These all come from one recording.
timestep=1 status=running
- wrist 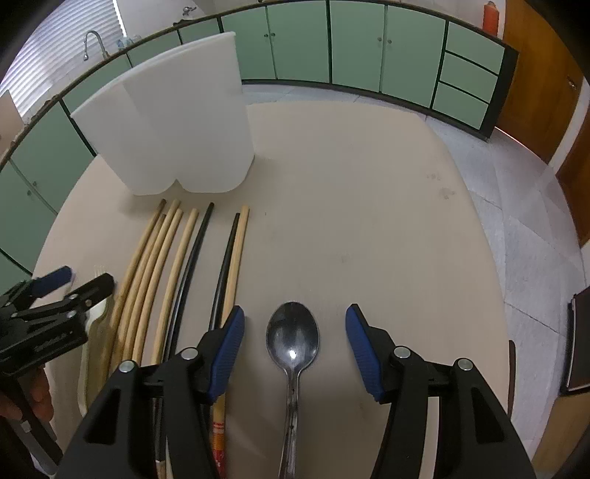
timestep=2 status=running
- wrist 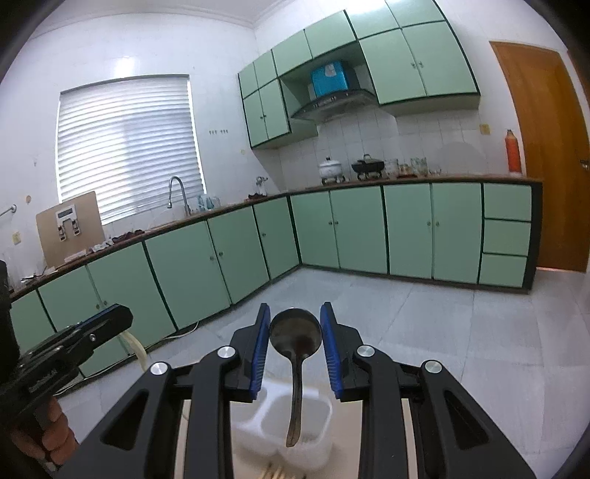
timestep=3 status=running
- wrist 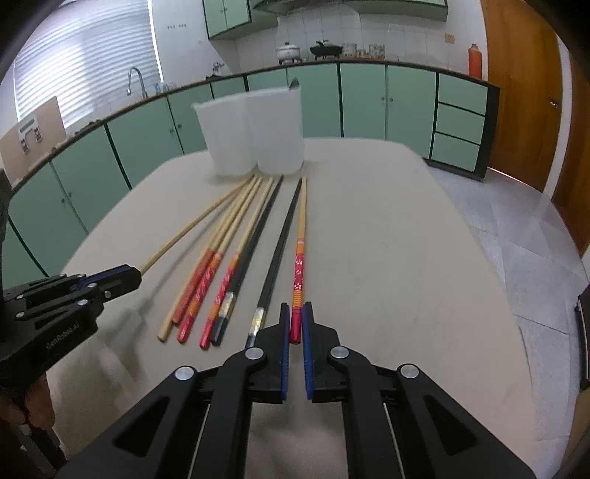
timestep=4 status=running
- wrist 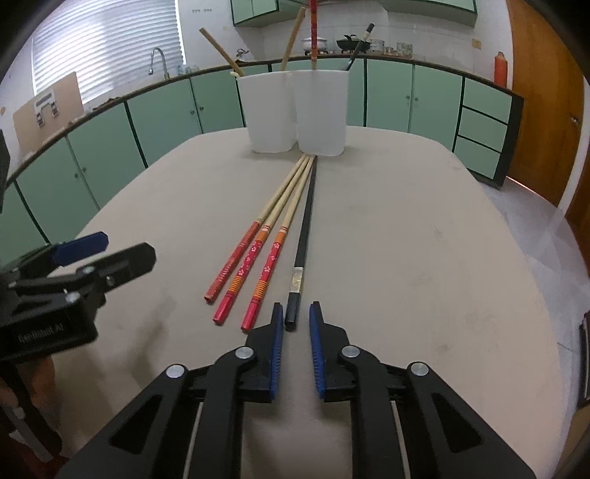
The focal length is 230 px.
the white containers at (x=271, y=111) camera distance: 264 mm.
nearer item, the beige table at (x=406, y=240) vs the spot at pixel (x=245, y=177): The beige table at (x=406, y=240).
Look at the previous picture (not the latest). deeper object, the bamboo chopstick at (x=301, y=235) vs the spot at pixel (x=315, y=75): The spot at pixel (x=315, y=75).
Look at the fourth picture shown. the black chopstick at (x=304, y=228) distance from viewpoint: 178 mm.
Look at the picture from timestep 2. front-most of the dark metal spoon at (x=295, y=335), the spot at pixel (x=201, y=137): The dark metal spoon at (x=295, y=335).
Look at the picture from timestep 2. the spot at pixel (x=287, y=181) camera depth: 2831 mm.
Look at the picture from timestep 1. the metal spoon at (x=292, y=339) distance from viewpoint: 110 mm.
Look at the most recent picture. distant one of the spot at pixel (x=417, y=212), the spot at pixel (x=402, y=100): The spot at pixel (x=402, y=100).
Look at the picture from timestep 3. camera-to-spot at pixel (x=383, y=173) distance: 288 mm.
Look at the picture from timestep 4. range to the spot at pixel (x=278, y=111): 264 mm.
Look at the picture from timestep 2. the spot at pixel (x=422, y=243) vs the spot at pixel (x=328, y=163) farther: The spot at pixel (x=328, y=163).
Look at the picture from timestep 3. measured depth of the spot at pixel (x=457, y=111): 1026 mm.
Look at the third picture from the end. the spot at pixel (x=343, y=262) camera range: 2005 mm.
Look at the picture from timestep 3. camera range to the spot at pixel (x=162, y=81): 1416 mm.
